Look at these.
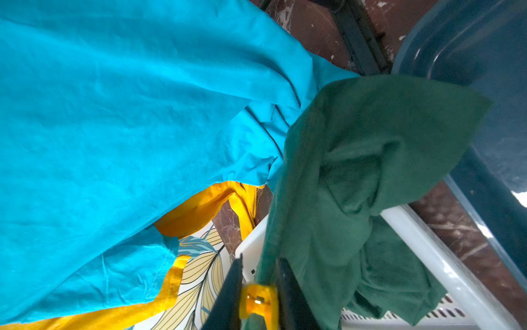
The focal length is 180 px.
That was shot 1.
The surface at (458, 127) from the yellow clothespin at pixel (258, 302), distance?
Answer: ~173 mm
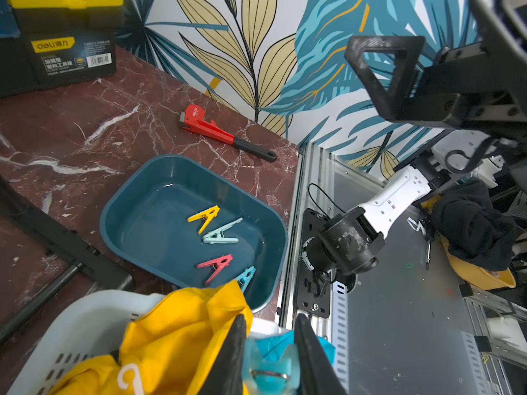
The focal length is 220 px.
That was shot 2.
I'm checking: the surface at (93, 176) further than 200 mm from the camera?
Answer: yes
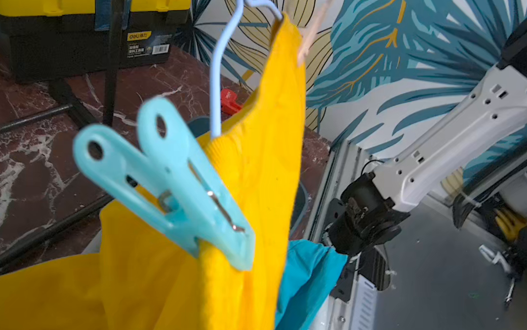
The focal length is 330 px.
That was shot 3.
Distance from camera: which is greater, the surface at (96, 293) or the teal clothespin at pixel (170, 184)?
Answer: the surface at (96, 293)
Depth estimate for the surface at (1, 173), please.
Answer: ~419 mm
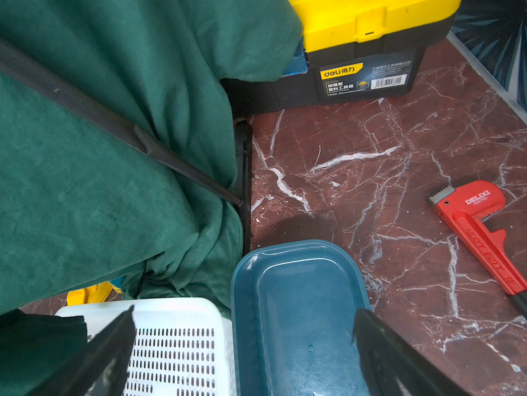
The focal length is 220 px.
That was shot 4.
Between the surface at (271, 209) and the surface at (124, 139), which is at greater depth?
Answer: the surface at (271, 209)
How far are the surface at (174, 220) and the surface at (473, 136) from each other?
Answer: ~402 mm
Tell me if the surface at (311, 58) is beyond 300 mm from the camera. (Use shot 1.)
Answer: no
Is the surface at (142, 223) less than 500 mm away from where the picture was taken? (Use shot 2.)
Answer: yes
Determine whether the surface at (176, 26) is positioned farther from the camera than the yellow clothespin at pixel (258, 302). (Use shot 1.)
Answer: yes
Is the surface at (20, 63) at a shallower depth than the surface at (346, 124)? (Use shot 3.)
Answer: yes
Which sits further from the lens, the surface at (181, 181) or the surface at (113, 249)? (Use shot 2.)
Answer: the surface at (181, 181)
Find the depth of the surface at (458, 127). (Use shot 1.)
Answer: ~133 mm
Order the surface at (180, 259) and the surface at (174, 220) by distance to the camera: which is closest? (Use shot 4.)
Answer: the surface at (174, 220)
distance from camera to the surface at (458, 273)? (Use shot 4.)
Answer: ~284 mm
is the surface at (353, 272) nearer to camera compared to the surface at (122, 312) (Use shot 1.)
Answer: yes
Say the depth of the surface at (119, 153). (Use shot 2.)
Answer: ~386 mm
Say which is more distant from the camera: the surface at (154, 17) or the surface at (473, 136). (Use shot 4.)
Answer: the surface at (473, 136)
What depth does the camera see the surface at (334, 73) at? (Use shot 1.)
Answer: ~234 mm
